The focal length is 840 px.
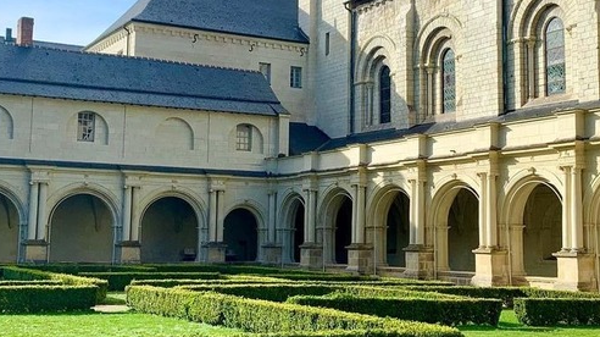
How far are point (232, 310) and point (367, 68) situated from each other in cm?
2611

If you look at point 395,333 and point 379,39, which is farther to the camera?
point 379,39

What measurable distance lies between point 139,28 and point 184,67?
13.4 ft

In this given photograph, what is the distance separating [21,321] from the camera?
58.4ft

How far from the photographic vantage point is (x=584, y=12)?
92.7 ft

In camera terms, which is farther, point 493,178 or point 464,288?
point 493,178

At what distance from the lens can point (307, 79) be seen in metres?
46.9

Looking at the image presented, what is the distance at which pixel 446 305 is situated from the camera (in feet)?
55.7

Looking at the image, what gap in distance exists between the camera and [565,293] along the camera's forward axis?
68.0 ft

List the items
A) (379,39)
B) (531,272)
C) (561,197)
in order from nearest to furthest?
(561,197)
(531,272)
(379,39)

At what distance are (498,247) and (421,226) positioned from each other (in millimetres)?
4165

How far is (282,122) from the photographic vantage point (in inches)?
1641

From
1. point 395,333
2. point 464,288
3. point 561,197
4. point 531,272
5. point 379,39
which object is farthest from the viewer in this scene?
point 379,39

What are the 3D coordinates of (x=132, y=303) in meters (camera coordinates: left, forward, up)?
(4.04, 20.47, -3.25)

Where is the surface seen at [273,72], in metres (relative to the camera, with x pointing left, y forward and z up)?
(1.44, 46.52, 5.28)

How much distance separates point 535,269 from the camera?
32.7 meters

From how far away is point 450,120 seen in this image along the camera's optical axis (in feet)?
113

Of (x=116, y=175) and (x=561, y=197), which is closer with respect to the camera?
(x=561, y=197)

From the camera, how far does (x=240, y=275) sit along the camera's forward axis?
27465 mm

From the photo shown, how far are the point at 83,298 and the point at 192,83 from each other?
2178cm

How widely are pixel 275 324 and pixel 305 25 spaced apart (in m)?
34.0

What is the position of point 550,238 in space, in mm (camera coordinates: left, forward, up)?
(-9895, 32934, -2768)

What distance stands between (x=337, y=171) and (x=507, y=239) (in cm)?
1011
